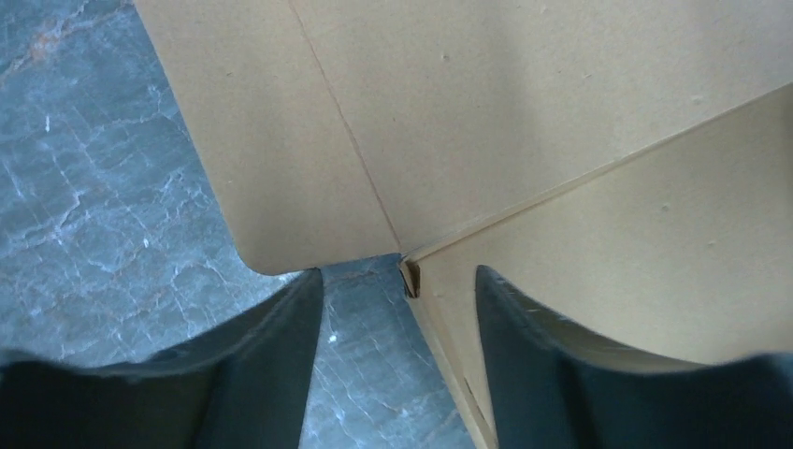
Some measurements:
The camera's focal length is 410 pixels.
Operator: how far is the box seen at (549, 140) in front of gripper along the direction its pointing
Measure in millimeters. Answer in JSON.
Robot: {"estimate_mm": 83}
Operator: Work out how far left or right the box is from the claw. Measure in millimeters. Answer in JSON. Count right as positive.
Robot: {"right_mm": 77}
